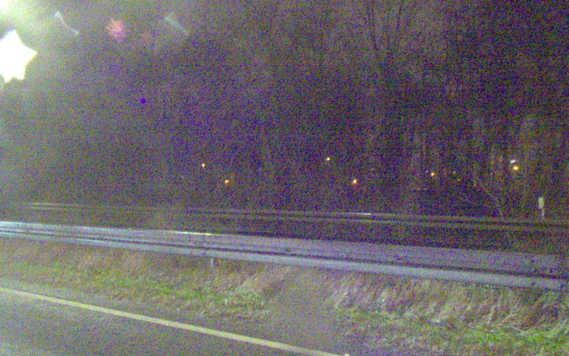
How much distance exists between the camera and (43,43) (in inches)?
1493

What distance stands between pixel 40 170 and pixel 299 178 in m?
18.9

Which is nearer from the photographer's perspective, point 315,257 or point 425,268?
point 425,268

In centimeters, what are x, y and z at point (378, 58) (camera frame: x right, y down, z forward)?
(626, -793, 4296)

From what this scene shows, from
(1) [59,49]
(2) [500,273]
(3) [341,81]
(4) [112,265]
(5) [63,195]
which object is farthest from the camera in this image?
(3) [341,81]

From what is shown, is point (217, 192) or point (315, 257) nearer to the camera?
point (315, 257)

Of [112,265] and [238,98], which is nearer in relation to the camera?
[112,265]

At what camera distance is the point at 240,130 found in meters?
27.5

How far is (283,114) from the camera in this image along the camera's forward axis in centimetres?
2354

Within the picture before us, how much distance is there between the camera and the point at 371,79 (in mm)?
49085

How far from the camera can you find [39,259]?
9465 mm

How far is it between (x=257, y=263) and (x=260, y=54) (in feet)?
56.2

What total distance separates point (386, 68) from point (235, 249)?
1468 inches

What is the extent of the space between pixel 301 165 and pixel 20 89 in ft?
185

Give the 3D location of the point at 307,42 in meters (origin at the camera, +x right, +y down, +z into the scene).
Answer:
(0.98, -5.79, 27.21)

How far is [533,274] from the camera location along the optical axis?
5.70 m

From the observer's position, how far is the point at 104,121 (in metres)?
52.7

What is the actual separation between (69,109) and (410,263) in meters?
44.1

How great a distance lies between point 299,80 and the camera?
2593 centimetres

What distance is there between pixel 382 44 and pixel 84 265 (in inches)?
1452

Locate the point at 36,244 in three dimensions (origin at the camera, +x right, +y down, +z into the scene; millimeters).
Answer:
(-4408, 1165, 10472)

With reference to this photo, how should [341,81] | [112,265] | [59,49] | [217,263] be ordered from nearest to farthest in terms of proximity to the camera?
[217,263], [112,265], [59,49], [341,81]

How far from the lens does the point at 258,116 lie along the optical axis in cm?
2502
